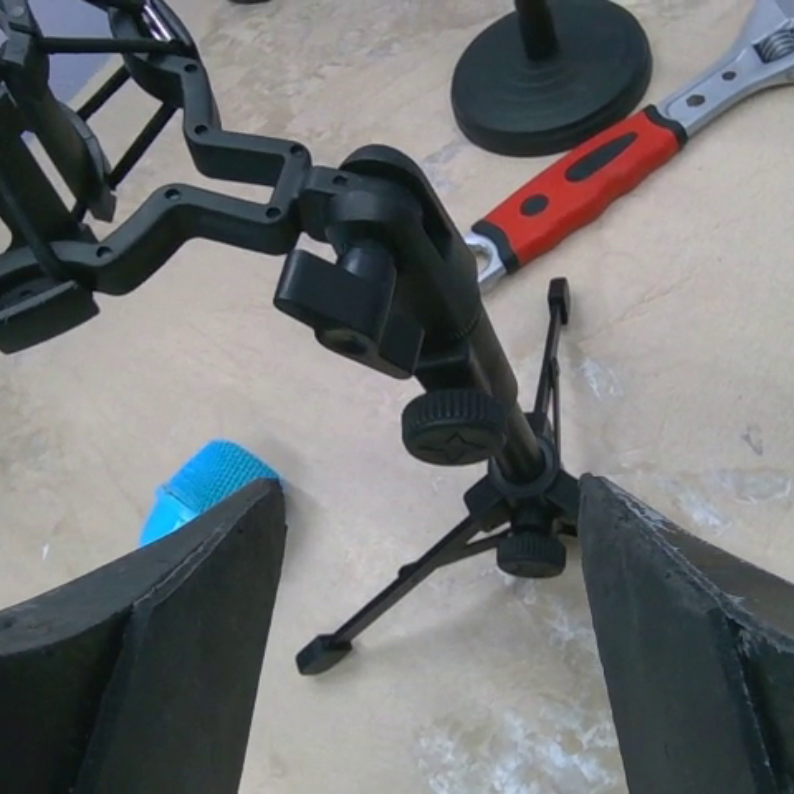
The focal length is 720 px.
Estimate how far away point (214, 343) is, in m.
0.390
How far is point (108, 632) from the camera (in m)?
0.074
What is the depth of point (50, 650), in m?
0.060
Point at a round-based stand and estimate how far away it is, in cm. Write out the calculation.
Location: (551, 75)
Opposite edges: (454, 78), (649, 78)
Size in the image = 649 - 454 = 195 px
Actual size ≈ 10.6 cm
Distance from the camera = focal length · actual size / size in the image = 720 · 10.6 / 195 = 39.1 cm
